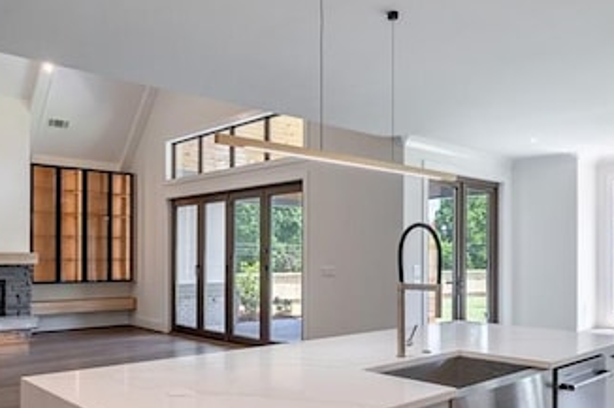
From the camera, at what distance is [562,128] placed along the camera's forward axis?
6.07 meters

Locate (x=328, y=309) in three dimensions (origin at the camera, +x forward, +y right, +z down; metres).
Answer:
(6.78, 0.24, 1.25)

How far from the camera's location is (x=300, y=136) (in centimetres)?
732

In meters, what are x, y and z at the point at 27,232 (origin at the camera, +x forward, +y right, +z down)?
(8.45, -4.18, 0.43)

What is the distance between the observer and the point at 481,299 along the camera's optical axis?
7.46 meters

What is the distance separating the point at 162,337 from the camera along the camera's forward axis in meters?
8.66

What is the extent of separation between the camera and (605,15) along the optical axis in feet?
10.8

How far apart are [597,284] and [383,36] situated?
5.81 m

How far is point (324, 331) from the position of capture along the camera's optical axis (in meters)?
6.81

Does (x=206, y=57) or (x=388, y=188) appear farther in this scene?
(x=388, y=188)

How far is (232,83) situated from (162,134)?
548 cm

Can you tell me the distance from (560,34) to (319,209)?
3.87m

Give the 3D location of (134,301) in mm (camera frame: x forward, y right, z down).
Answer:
(10077, -3074, 1750)

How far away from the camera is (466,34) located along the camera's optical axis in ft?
11.6

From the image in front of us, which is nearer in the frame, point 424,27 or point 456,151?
point 424,27

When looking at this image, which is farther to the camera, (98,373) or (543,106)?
(543,106)

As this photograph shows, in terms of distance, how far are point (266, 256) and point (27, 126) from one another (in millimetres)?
4119

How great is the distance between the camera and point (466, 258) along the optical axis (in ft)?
23.8

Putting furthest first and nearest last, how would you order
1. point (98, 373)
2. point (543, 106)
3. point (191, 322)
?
1. point (191, 322)
2. point (543, 106)
3. point (98, 373)

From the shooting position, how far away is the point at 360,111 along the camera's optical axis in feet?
17.3

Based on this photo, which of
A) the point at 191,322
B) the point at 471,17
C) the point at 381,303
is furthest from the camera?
the point at 191,322

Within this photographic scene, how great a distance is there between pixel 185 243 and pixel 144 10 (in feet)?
21.0

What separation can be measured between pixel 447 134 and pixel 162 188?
198 inches
